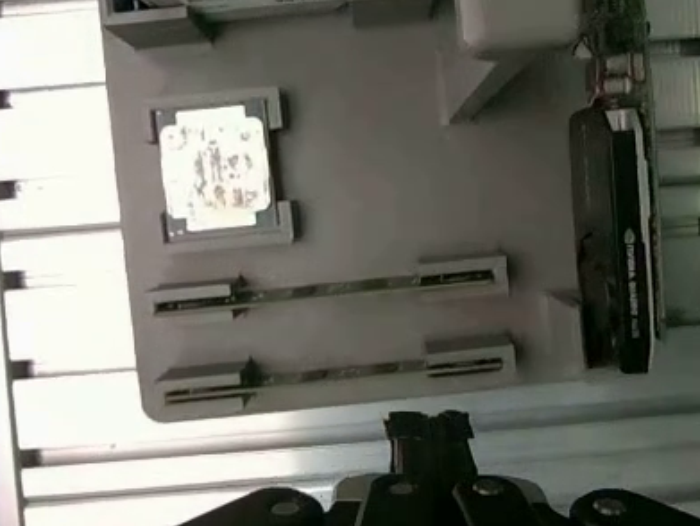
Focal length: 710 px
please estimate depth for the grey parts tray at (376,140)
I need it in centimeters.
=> About 29.8 centimeters.
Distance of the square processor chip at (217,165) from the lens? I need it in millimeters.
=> Around 289 millimeters.
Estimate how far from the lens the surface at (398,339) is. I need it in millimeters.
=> It's about 303 millimeters away.
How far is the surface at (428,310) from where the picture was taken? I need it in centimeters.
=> About 30.2 centimeters from the camera.
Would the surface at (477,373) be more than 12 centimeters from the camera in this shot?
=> Yes.
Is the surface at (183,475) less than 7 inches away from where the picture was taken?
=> No.
